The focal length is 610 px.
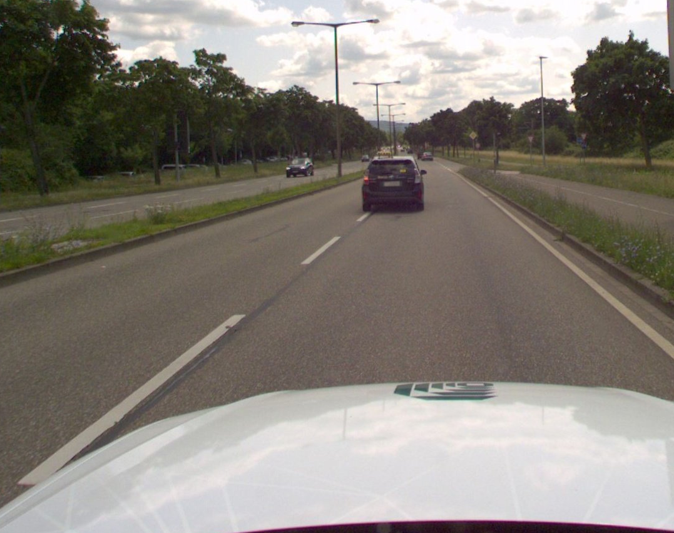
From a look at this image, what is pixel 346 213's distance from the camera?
17.1 metres

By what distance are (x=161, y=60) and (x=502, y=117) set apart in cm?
4074

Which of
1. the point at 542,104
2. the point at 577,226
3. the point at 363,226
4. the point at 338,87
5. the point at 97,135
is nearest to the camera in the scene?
the point at 577,226

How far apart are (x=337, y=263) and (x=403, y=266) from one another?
102 centimetres

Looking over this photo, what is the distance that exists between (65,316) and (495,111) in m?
65.6

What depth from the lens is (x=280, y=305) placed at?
6475 mm

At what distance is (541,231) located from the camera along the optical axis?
463 inches

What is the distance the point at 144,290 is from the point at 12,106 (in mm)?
27698

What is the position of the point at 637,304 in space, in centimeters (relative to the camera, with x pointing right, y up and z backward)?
(309, -41, -596)

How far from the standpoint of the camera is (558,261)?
27.6 ft

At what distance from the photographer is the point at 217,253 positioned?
10.5m

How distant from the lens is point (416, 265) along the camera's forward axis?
8.47 m

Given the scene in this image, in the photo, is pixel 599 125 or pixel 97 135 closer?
pixel 599 125

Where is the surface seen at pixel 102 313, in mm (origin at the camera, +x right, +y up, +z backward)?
(-2277, -402, -6779)

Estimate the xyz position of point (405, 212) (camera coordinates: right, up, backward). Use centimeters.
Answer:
(194, 144, -1647)

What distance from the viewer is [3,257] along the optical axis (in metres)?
8.87

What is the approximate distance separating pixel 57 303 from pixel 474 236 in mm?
6899

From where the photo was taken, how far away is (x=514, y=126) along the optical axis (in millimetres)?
67062

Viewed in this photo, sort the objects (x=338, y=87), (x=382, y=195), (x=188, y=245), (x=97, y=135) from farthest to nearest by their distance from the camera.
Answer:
(x=97, y=135)
(x=338, y=87)
(x=382, y=195)
(x=188, y=245)

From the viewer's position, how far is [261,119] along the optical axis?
64.5 meters

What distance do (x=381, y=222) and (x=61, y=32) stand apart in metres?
24.6

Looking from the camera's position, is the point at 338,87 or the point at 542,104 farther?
the point at 542,104

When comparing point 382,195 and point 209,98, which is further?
point 209,98
